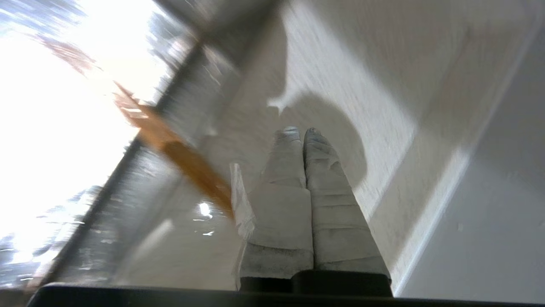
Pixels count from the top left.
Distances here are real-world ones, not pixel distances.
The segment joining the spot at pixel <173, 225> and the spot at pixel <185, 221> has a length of 8 millimeters.
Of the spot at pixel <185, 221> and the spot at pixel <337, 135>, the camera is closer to the spot at pixel <185, 221>.
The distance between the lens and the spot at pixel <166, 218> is 182 millimeters.
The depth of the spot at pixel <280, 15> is 187 millimeters.
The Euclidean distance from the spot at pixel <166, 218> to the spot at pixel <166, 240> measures 14 millimeters.
